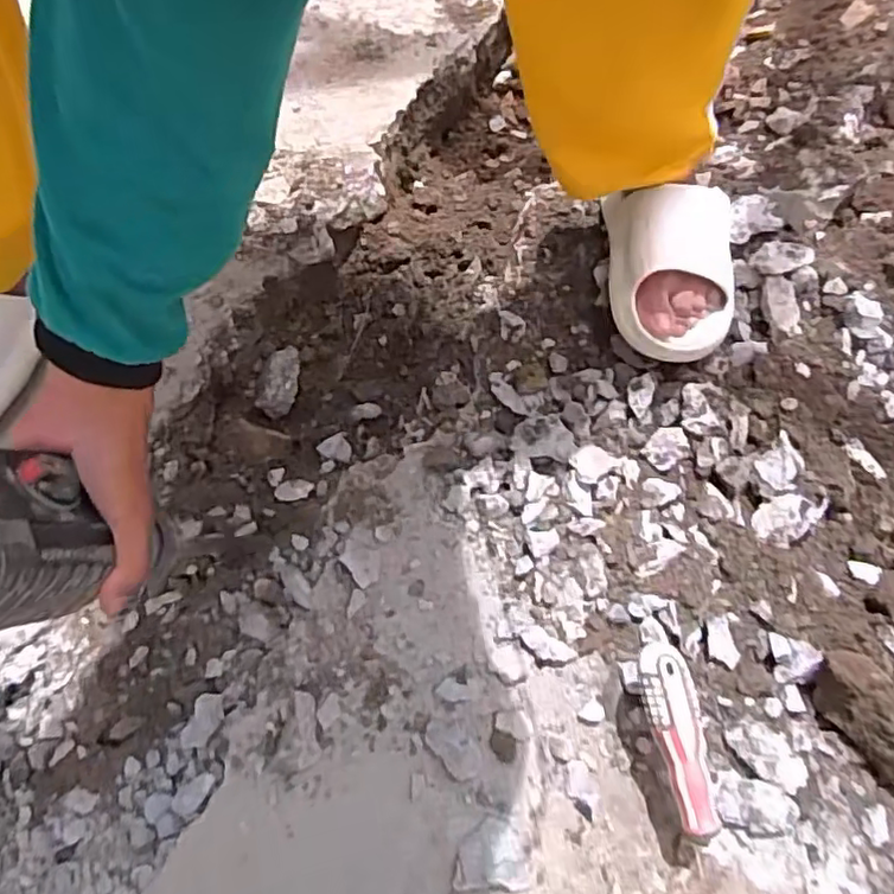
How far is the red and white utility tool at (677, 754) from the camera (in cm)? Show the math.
Edge pixels: (659, 642), (699, 843)
Physical size across the line of sight ≈ 13.4 cm
Size in pixels = √((699 - 659)² + (843 - 642)²) = 205 px
Focal length ≈ 710 px
Distance from the camera = focal length × physical size / size in pixels = 710 × 13.4 / 205 = 46.4 cm
